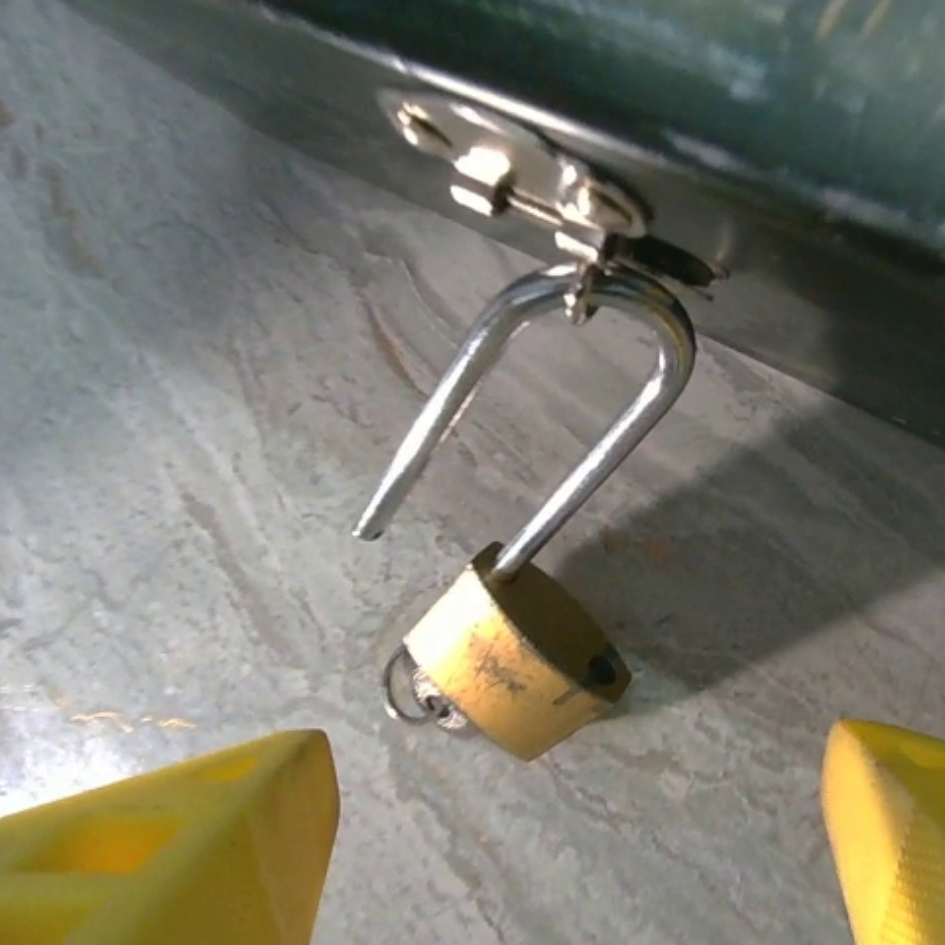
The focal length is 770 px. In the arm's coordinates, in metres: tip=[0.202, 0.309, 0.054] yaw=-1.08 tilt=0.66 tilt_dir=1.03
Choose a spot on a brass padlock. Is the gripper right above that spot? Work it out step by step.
Brass padlock: pixel (514, 660)
Spot straight below the gripper: (660, 708)
Gap right in the image ≈ -0.015 m
Gap up in the image ≈ 0.010 m
Image right, in the arm's axes = (cos(yaw), sin(yaw)) = (cos(-1.08), sin(-1.08)) = (0.471, -0.882)
Image up, in the arm's axes = (-sin(yaw), cos(yaw)) = (0.882, 0.471)
Move = gap right · image right + gap up · image up = -0.015 · (0.471, -0.882) + 0.010 · (0.882, 0.471) = (0.002, 0.018) m
New position = tip + move = (0.202, 0.309) + (0.002, 0.018) = (0.204, 0.327) m
Distance to move = √(0.002² + 0.018²) = 0.018 m
Lined up (within 0.02 m)? 0.018 < 0.02, so yes
